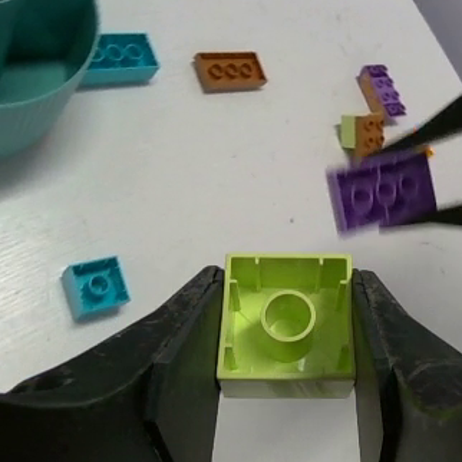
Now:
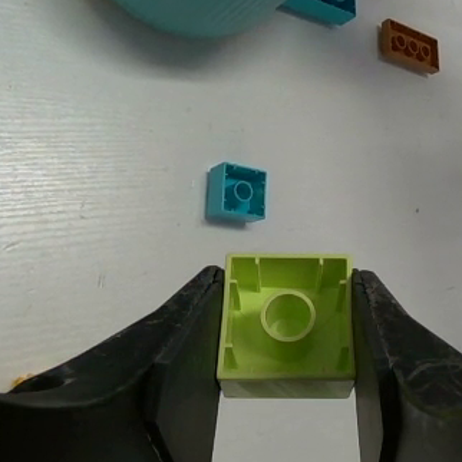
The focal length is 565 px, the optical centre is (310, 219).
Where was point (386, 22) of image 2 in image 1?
[197, 56]
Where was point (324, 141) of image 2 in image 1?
[173, 195]
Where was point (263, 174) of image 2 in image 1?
[113, 259]
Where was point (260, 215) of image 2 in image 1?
[125, 299]
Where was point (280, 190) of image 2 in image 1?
[140, 263]
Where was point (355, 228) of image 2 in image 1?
hidden
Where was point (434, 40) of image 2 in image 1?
[251, 54]
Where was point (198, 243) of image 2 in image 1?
[76, 347]
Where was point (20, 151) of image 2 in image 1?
out of view
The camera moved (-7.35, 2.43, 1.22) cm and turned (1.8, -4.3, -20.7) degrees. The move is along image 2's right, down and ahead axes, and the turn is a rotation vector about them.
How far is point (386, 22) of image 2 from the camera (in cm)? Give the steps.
Same point in image 1: (197, 56)
Lens distortion: small
Without the rotation = (197, 56) rotated by (-1.8, 4.3, 20.7) degrees = (301, 55)
Shift in x = 301 - 386 = -85 px
Pixels from centre = 301 - 310 = -9 px
Depth = (focal length * move right - pixels from centre * move ahead) / shift = (565 * (-7.35) - (-9) * 1.22) / (-85) = (-4152.75 - (-10.98)) / (-85) = -4141.77 / (-85) = 48.7 cm
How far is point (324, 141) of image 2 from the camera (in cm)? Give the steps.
Same point in image 1: (173, 195)
Lens distortion: small
Without the rotation = (173, 195) rotated by (-1.8, 4.3, 20.7) degrees = (230, 174)
Shift in x = 230 - 324 = -94 px
Pixels from centre = 230 - 310 = -80 px
Depth = (focal length * move right - pixels from centre * move ahead) / shift = (565 * (-7.35) - (-80) * 1.22) / (-94) = (-4152.75 - (-97.6)) / (-94) = -4055.15 / (-94) = 43.1 cm
